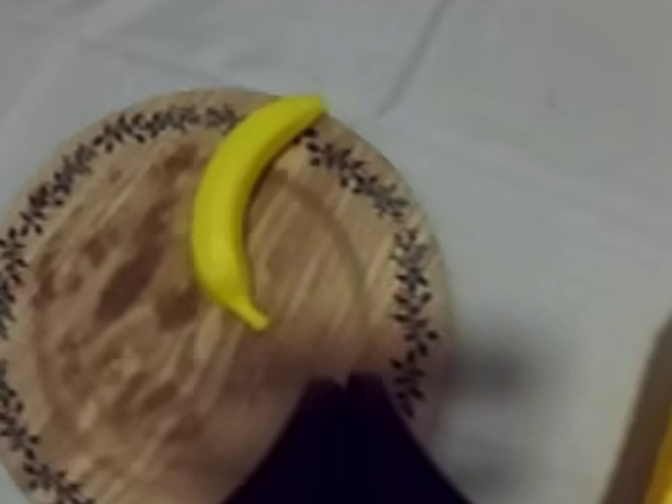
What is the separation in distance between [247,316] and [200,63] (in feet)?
0.628

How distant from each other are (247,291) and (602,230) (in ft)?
0.738

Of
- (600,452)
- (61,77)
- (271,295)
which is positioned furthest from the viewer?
(61,77)

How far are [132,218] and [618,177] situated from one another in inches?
12.60

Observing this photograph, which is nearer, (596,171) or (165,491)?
(165,491)

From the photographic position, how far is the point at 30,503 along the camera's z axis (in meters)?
0.430

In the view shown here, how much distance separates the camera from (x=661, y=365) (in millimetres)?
435

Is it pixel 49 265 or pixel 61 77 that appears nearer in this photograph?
pixel 49 265

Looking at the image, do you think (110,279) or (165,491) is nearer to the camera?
(165,491)

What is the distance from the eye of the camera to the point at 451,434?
0.433m

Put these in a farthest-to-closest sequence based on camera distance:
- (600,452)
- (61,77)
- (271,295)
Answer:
(61,77), (271,295), (600,452)

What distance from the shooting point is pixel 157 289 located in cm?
47.2

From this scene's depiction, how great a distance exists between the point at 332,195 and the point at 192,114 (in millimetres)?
112

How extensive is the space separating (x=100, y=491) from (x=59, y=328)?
0.356 ft

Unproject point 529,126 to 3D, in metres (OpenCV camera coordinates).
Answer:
(0.128, -0.083, 0.489)

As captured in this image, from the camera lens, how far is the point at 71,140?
0.500 m

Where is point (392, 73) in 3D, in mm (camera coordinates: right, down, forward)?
(38, -121, 508)

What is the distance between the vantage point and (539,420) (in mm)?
432

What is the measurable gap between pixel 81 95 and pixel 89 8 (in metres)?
0.078

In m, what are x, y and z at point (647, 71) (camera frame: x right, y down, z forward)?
(0.220, -0.127, 0.496)

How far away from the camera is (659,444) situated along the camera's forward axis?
0.421 meters

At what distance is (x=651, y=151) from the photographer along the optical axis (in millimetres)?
478

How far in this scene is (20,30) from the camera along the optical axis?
0.549 metres
